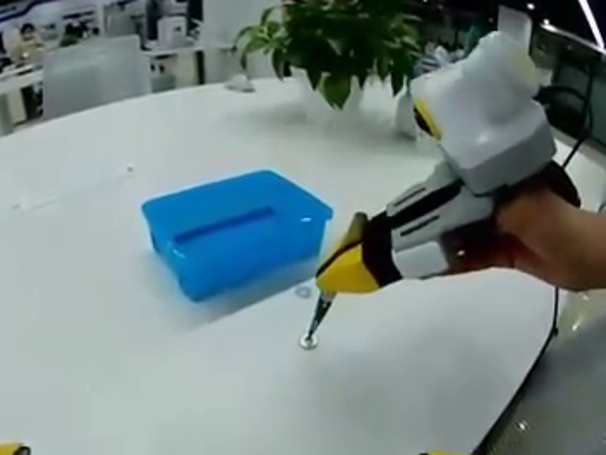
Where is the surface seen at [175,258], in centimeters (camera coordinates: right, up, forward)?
(-10.8, -2.6, 29.6)

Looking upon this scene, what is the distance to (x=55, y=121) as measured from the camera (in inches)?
32.05

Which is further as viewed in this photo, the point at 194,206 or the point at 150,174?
the point at 150,174

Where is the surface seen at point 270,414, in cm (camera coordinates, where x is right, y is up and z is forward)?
(-1.9, -13.4, 23.6)

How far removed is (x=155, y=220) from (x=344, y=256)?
0.197 m

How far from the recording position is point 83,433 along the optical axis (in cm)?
19.3

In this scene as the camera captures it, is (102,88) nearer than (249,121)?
No

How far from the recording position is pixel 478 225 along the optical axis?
0.192m

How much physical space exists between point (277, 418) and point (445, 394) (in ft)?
0.470

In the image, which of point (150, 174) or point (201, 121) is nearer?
point (150, 174)

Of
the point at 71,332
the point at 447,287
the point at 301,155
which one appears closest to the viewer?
the point at 71,332

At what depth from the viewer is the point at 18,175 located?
1.736 ft

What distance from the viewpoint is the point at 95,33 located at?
4.019 metres

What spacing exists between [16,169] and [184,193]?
47.9 centimetres

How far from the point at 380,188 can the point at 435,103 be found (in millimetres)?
389

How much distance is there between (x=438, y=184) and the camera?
9.40 inches

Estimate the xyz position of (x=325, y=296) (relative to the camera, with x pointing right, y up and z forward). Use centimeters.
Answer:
(1.7, -5.1, 26.9)

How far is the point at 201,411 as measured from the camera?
0.230m

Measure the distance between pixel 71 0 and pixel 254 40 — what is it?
16.813 feet

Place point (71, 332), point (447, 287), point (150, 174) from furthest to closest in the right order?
point (150, 174) → point (447, 287) → point (71, 332)

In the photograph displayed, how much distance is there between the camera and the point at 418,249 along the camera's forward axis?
205mm

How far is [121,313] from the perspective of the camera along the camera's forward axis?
0.972 ft

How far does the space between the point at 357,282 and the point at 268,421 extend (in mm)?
117
